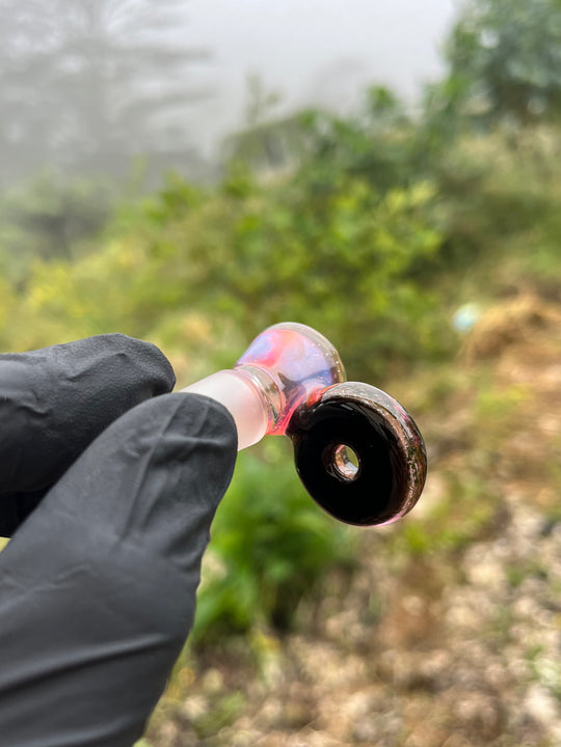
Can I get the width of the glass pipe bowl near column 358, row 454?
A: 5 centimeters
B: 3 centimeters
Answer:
B
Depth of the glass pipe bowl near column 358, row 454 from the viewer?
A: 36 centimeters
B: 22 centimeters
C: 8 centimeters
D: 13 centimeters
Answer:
D
